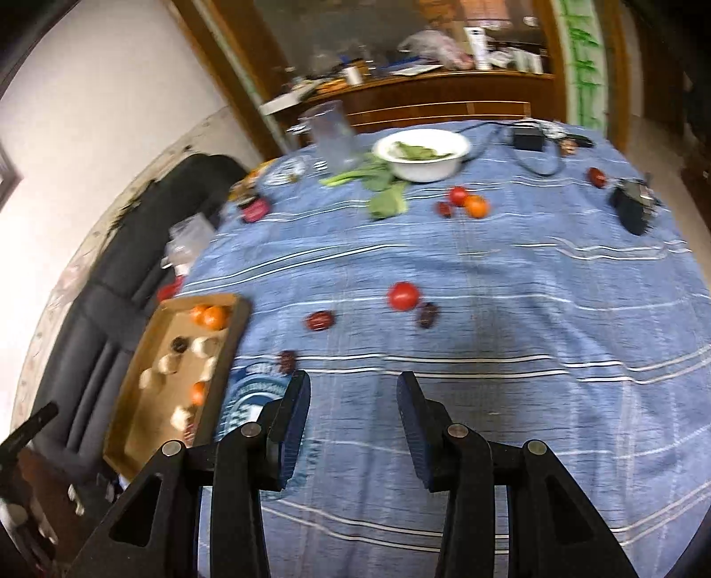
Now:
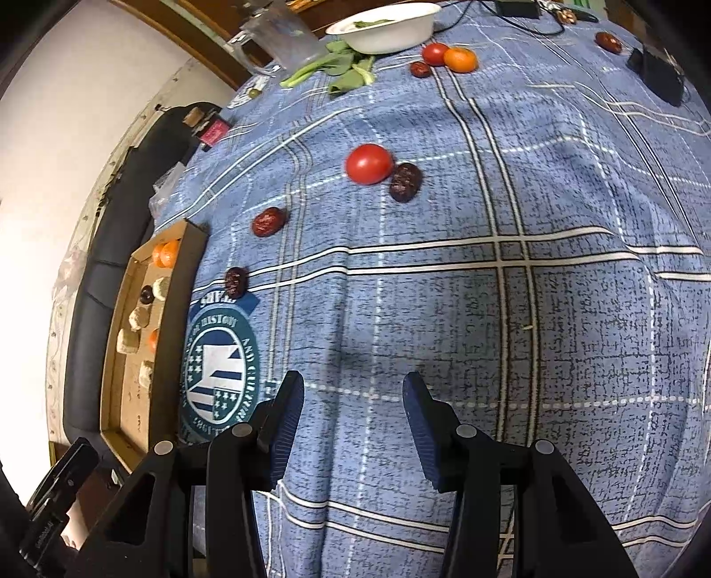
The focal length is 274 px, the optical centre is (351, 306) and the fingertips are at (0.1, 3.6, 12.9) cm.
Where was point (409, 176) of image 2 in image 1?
[431, 311]
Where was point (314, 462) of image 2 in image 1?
[354, 492]
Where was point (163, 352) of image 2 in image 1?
[208, 403]
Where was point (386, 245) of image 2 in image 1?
[410, 357]
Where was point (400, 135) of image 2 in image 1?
[426, 273]
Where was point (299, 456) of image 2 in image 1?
[343, 488]
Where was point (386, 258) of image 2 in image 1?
[410, 366]
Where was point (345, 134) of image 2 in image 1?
[385, 263]
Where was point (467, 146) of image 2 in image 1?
[470, 291]
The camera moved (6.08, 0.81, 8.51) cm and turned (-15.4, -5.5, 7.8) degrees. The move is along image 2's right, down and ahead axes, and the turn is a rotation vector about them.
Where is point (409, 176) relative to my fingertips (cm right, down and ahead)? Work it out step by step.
In image 1: (431, 311)
Lens distortion: significant, but it mostly cancels in the depth
Corrected for the turn = (431, 311) rotated by (15.4, 5.5, -7.8) degrees = (459, 221)
Parallax in x = 459 - 409 = 50 px
Pixels from centre = 459 - 351 = 108 px
Depth = (focal length · move right - pixels from centre · move ahead) / parallax = (274 · 6.08 - 108 · 8.51) / 50 = (1665.92 - 919.08) / 50 = 746.84 / 50 = 14.9 cm
Right of the camera ≈ 3.5 cm
Down from the camera ≈ -7.8 cm
Offset = (right, down, depth) - fingertips = (3.5, -7.8, 14.9) - (0.1, 3.6, 12.9) = (3.4, -11.4, 2.0) cm
Between the fingers? no
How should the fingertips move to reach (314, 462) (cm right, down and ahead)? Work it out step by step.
In image 1: (354, 492)
Lens distortion: too large to triangulate
Depth by eye ≈ 13.7 cm
Right of the camera ≈ -2.1 cm
Down from the camera ≈ 8.8 cm
Offset = (right, down, depth) - fingertips = (-2.1, 8.8, 13.7) - (0.1, 3.6, 12.9) = (-2.2, 5.2, 0.8) cm
Between the fingers? no
